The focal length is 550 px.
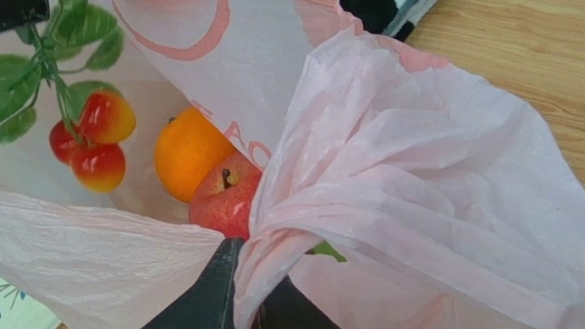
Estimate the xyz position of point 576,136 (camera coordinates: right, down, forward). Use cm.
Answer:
(21.1, -2.0, 42.8)

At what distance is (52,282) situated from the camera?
24.2 cm

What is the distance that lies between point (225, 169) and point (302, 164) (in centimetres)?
19.8

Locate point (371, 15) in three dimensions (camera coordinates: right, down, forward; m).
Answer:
(0.063, -0.120, 0.457)

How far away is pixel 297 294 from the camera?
4.00 inches

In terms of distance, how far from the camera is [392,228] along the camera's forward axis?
0.123 metres

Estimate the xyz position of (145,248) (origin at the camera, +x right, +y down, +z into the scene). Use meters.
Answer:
(-0.068, 0.039, 0.246)

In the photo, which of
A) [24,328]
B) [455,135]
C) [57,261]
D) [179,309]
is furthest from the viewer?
[24,328]

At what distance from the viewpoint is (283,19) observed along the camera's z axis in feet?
0.699

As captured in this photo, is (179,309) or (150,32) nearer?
(179,309)

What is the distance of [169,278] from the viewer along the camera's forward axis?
0.243 meters

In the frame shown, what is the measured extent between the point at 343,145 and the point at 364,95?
0.017 metres

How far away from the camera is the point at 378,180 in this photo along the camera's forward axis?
13.0 centimetres

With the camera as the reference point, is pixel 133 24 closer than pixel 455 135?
No

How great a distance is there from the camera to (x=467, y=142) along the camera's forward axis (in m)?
0.149

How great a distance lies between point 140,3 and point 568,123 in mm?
338

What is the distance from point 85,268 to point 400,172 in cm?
16.9

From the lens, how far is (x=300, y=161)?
138 mm

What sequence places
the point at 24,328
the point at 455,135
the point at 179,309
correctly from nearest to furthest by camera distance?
the point at 179,309
the point at 455,135
the point at 24,328

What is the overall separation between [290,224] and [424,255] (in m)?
0.032

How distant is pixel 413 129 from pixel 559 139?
1.082 ft

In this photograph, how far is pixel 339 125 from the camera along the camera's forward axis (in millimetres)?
142
